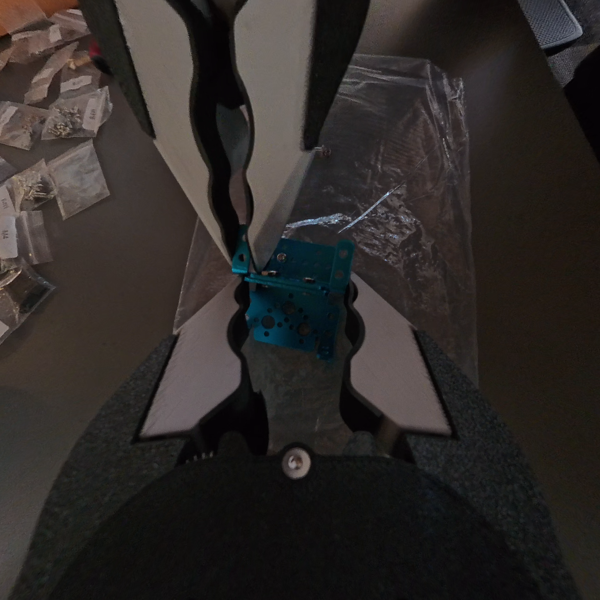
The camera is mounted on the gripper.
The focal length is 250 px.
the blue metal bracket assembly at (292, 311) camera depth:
14.7 centimeters
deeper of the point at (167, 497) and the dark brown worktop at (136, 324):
The dark brown worktop at (136, 324)
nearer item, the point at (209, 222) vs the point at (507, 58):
The point at (209, 222)
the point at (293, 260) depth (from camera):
14.9 centimeters
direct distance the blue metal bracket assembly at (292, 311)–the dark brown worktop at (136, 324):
10.1 centimeters
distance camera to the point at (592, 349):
13.2 centimeters
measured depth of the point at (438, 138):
17.0 centimeters
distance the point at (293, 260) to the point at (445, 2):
24.7 centimeters
